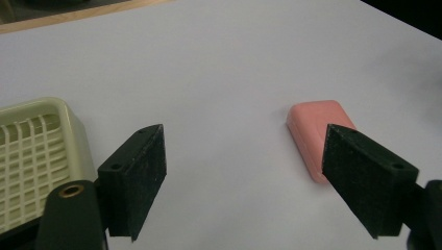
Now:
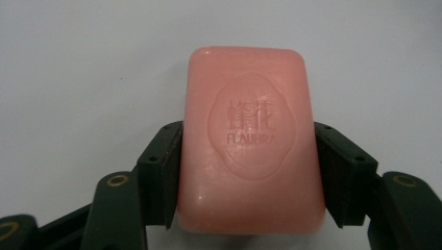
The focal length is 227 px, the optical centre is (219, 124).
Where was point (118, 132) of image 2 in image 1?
[258, 131]
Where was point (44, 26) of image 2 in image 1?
[212, 80]
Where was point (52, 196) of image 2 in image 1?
[231, 153]
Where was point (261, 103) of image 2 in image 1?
[335, 119]
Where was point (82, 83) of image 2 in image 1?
[236, 107]
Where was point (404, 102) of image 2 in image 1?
[398, 135]
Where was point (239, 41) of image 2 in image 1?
[310, 98]
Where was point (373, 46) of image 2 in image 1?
[379, 108]
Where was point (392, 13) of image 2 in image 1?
[387, 94]
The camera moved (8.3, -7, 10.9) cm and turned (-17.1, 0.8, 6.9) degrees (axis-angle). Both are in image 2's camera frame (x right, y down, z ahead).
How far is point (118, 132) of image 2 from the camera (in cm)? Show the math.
Match in image 1: (258, 131)
Lens distortion: small
With the camera's turn undone = (258, 131) rotated by (17.1, -0.8, -6.9) degrees = (253, 57)
Disparity in x = 253 - 118 = 135 px
Pixels from centre = 253 - 219 = 34 px
Depth = (focal length * move right - pixels from centre * move ahead) / disparity = (227 * 8.3 - 34 * 10.9) / 135 = (1884.1 - 370.6) / 135 = 1513.5 / 135 = 11.2 cm
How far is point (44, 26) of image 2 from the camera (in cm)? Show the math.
Match in image 1: (212, 80)
Lens distortion: small
With the camera's turn undone = (212, 80) rotated by (17.1, -0.8, -6.9) degrees = (198, 5)
Disparity in x = 198 - 44 = 154 px
Pixels from centre = 198 - 219 = -21 px
Depth = (focal length * move right - pixels from centre * move ahead) / disparity = (227 * 8.3 - (-21) * 10.9) / 154 = (1884.1 - (-228.9)) / 154 = 2113 / 154 = 13.7 cm
